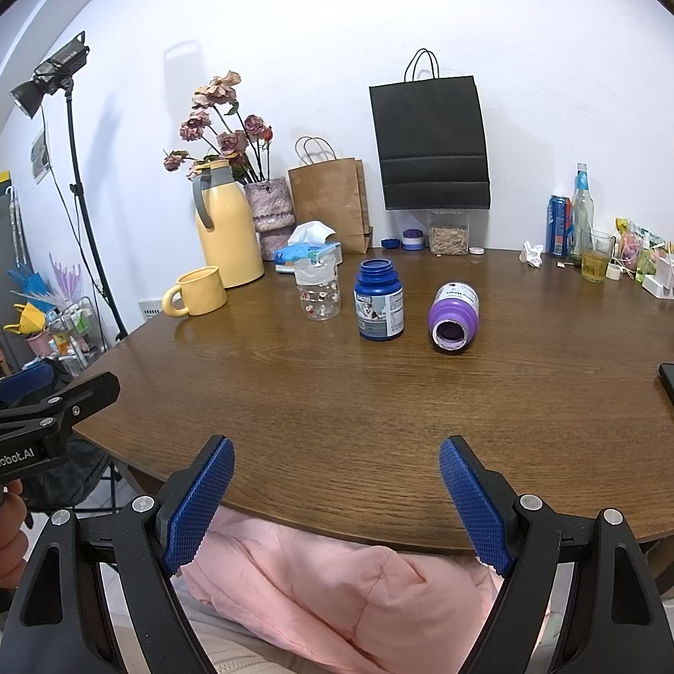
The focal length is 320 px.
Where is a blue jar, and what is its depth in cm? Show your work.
Position in the image: (377, 290)
Edges: (354, 300), (402, 298)
Apparent span = √((402 − 354)² + (300 − 298)²) = 48 px
Real span ≈ 6.2 cm
Depth = focal length × real span / apparent span = 320 × 6.2 / 48 = 41.3 cm
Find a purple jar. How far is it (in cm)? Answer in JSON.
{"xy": [455, 310], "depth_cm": 35.4}
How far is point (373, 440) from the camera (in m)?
0.28
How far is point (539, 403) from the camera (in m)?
0.28
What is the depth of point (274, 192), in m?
0.79
